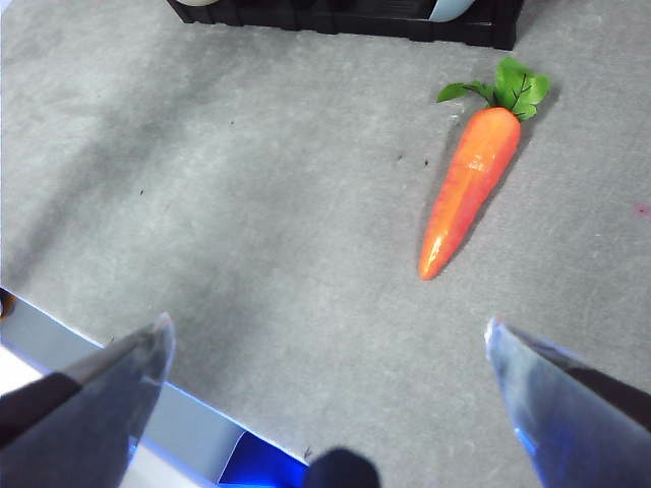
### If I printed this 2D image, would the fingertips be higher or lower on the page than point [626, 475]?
Higher.

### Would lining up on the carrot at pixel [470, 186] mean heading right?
Yes.

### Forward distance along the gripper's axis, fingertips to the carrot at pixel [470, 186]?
21.6 centimeters.

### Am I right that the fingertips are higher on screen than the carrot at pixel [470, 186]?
No.

